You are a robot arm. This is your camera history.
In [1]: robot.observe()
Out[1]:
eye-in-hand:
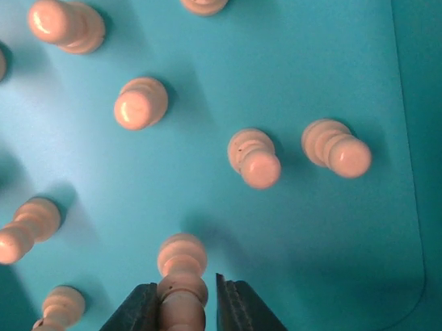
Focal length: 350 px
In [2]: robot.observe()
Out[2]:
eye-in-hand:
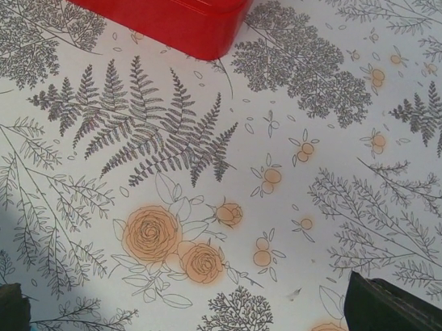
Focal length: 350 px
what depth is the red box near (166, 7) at 0.242 metres
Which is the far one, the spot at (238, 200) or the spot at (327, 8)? the spot at (327, 8)
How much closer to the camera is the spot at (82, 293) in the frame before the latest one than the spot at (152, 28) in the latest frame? 0.135 metres
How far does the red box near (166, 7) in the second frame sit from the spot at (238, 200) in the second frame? 0.146 metres
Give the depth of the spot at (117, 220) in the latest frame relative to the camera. 0.236 metres
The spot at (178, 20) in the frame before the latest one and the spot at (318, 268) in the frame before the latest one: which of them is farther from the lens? the spot at (318, 268) in the frame before the latest one
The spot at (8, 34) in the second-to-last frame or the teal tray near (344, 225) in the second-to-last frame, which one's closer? the spot at (8, 34) in the second-to-last frame
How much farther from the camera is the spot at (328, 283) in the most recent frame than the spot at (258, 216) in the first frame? 0.121 metres
